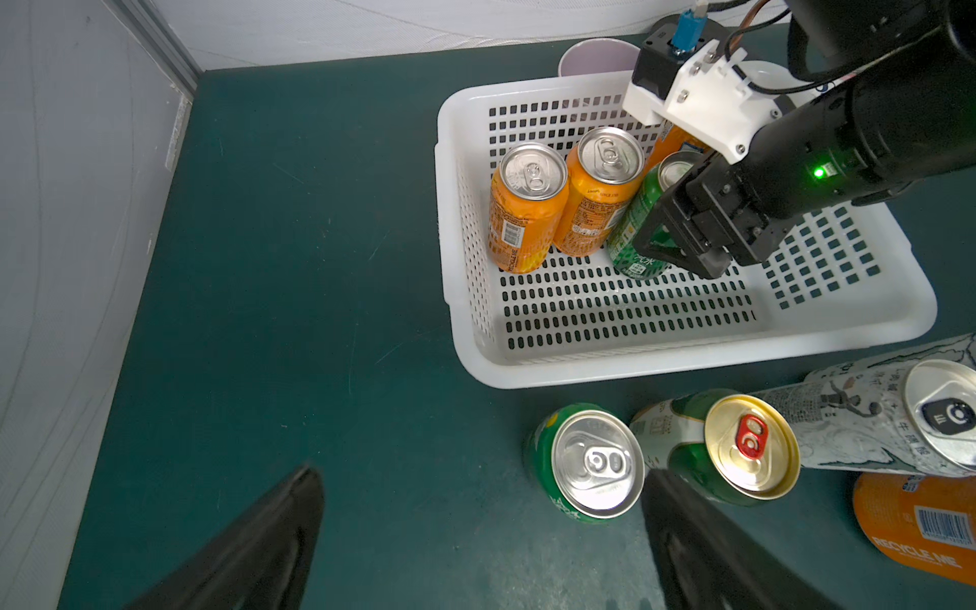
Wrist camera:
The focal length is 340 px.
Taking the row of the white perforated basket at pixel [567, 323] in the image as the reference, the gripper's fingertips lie below it.
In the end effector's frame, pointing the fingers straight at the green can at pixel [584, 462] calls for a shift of 2.4 inches to the right and 3.3 inches down.
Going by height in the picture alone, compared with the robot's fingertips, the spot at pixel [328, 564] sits lower.
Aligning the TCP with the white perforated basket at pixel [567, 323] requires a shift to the right.
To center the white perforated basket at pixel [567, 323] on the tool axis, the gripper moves 3.4 inches to the right and 3.6 inches down.
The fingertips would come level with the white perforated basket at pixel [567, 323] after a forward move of 9.2 inches.
